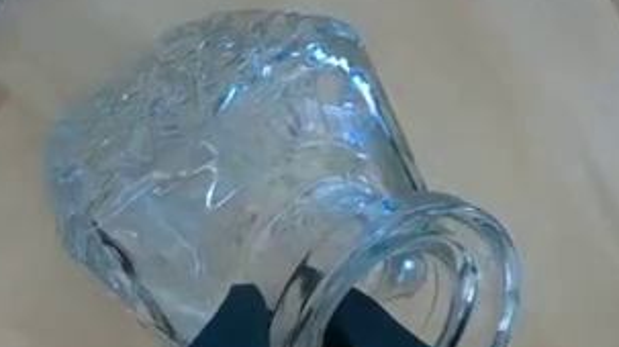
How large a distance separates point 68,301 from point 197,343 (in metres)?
0.297

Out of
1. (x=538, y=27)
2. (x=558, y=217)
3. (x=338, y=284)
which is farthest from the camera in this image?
(x=558, y=217)

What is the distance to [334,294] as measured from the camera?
100 millimetres

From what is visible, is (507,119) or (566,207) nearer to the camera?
(507,119)

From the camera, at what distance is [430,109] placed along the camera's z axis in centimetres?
26.3

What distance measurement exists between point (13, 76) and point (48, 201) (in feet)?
0.546

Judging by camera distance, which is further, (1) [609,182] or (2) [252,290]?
(1) [609,182]

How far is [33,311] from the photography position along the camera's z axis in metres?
0.339

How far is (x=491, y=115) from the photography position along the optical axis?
28.0 centimetres

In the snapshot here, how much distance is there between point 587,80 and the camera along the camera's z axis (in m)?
0.305

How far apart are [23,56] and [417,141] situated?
0.489ft

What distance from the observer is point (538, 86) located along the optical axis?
0.290 meters

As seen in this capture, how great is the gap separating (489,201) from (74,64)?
18.1 cm

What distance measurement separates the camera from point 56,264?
1.119 ft

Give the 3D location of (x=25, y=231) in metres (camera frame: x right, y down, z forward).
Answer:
(-0.149, 0.030, 0.329)

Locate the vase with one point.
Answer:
(219, 190)

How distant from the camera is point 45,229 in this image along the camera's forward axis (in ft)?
1.098

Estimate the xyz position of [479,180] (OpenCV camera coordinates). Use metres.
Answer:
(0.069, 0.003, 0.284)
